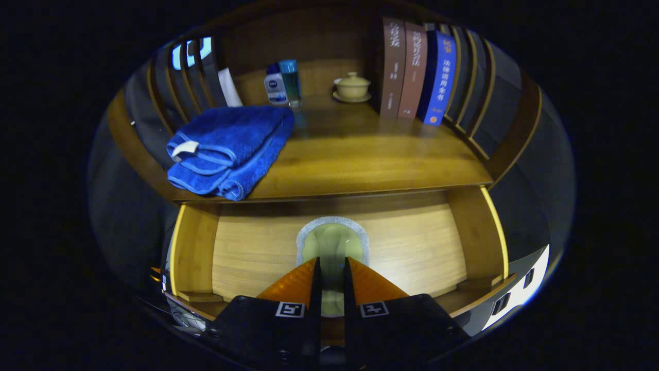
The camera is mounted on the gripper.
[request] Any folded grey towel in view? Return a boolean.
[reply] false
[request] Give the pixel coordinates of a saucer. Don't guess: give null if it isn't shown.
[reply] <345, 100>
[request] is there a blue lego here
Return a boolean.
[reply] false
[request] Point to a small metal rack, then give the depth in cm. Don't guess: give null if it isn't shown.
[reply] null
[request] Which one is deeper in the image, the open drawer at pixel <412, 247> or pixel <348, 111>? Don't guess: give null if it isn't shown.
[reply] pixel <348, 111>
